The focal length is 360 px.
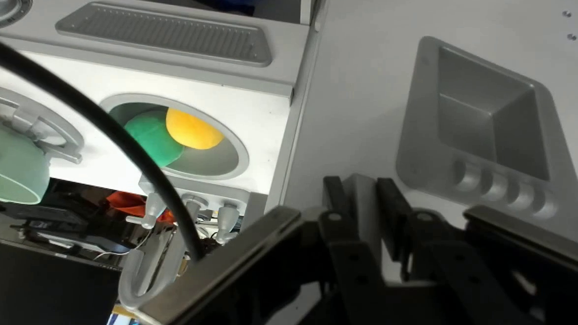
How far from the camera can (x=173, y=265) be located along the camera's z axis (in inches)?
18.85

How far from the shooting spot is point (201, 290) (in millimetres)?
89

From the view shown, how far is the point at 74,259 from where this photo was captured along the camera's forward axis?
191.1 cm

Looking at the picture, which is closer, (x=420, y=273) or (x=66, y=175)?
(x=420, y=273)

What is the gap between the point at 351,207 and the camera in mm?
144

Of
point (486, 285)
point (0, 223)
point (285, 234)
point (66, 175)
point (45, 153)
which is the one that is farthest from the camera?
point (0, 223)

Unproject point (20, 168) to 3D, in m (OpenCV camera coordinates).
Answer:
(-0.283, 0.006, 0.389)

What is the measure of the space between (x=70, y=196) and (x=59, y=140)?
4.745 ft

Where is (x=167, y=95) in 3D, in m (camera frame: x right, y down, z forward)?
(-0.106, -0.059, 0.321)

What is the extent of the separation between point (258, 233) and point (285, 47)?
0.247 m

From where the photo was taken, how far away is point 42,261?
187.2 centimetres

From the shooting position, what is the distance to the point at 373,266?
9.3cm

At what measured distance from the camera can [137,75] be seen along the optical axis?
30.5cm

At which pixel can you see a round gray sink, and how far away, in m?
(208,160), 0.443 m

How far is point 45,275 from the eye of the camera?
6.053 ft

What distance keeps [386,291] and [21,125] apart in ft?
1.429

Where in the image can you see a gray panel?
(490, 135)

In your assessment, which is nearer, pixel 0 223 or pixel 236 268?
pixel 236 268

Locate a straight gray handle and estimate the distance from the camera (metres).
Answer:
(363, 204), 0.139 metres

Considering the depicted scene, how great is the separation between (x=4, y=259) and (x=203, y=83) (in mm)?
2124
